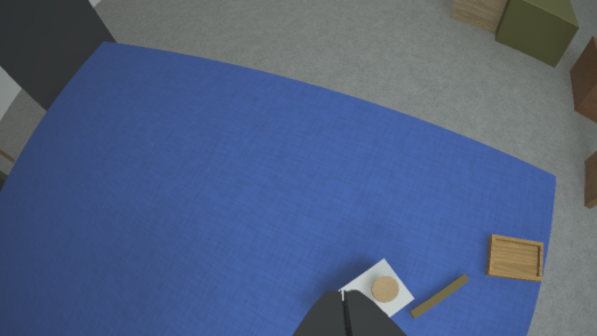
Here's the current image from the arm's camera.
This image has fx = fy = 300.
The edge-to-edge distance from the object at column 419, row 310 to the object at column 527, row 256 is 39mm.
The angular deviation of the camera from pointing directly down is 29 degrees.
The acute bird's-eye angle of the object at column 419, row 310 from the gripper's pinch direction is 29 degrees.
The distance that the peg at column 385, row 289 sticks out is 19mm.
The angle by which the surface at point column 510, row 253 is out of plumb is 90 degrees.
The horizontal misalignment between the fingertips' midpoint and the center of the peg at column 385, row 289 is 61mm.
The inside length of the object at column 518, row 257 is 105mm.
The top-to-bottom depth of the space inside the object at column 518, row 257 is 9mm.
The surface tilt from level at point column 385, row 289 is 0 degrees.
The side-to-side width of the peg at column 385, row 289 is 40mm.
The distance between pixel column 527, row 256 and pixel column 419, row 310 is 241mm.
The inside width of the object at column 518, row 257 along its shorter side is 61mm.
